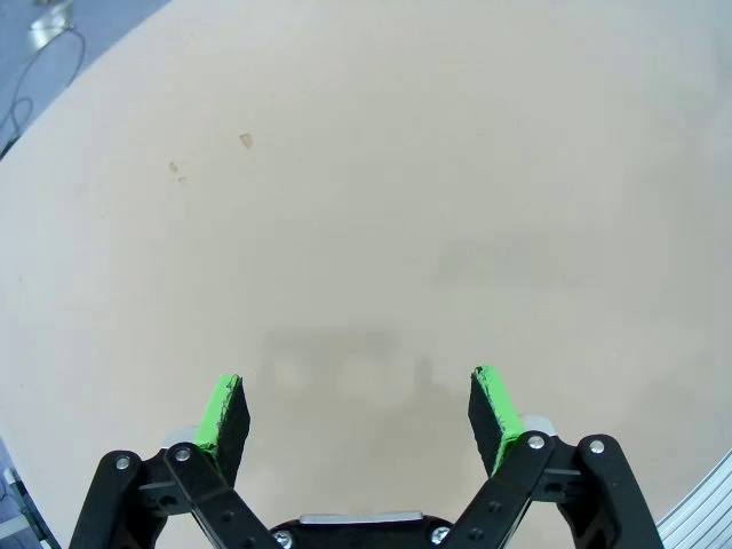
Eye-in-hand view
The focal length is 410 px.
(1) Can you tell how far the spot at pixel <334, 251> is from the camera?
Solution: 0.266 m
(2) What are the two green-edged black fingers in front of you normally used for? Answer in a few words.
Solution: Gripping and holding objects
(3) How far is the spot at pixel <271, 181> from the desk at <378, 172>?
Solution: 0.073 m
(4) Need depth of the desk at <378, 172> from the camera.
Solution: 0.269 m
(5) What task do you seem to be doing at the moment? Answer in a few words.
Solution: None clear; gripper open and empty
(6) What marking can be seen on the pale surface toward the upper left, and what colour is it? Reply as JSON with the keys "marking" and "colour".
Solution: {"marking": "a few small spots", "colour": "brown"}
